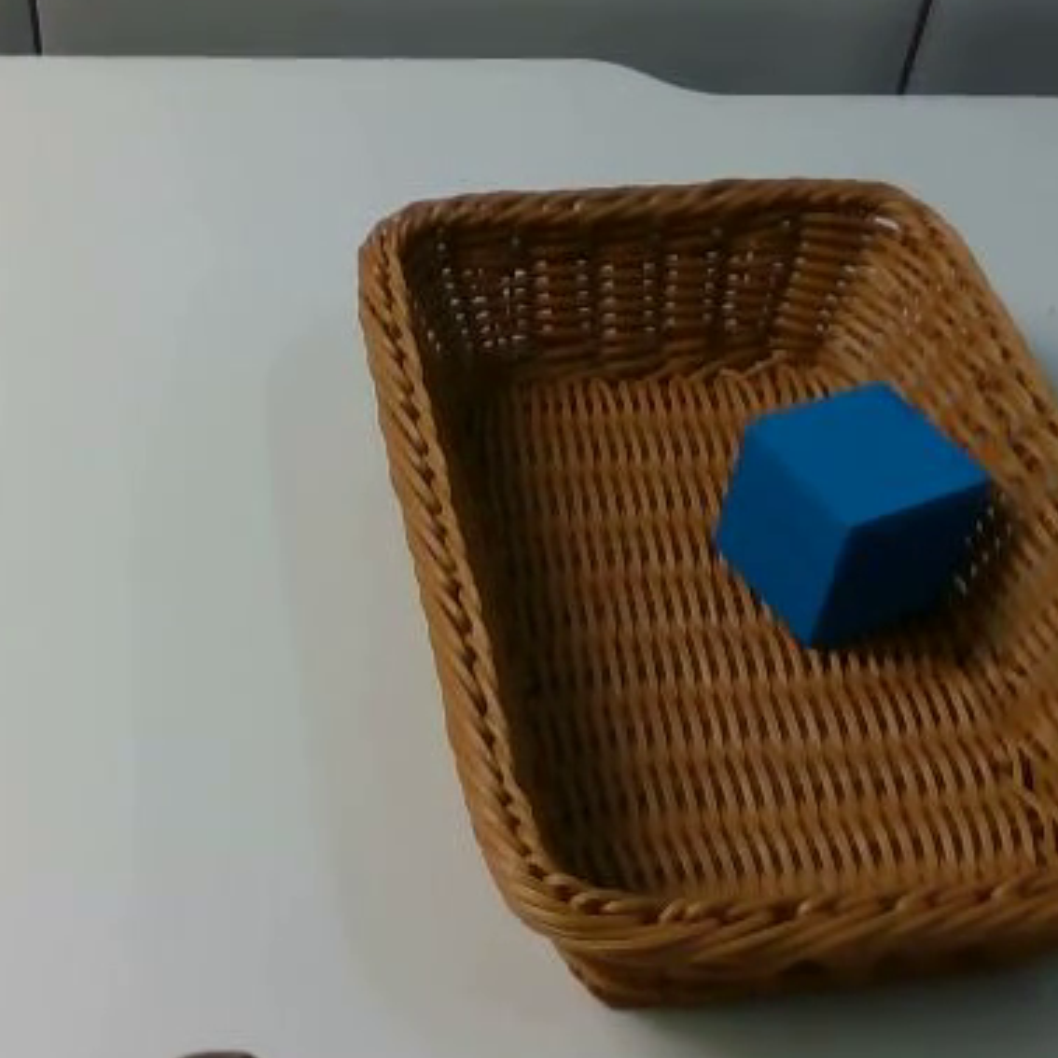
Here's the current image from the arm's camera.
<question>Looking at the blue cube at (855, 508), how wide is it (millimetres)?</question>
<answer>My estimate is 79 mm.</answer>
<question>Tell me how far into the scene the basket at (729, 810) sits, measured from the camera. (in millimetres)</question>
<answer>I'd say 482 mm.</answer>
